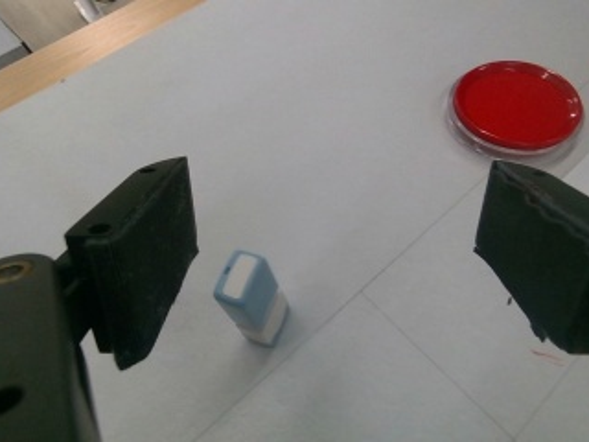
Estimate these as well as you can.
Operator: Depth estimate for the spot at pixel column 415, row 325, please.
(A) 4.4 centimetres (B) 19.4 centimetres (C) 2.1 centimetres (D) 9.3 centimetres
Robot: B
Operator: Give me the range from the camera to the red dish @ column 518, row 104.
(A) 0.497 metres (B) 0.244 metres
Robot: B
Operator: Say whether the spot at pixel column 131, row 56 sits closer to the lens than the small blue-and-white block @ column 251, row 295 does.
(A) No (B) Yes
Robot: A
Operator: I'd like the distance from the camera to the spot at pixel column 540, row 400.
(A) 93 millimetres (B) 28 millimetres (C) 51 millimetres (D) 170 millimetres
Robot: D
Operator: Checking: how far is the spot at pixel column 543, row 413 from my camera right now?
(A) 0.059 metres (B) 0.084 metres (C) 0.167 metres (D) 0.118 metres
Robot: C
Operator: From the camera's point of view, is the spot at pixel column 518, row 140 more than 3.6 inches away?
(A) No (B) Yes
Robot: B
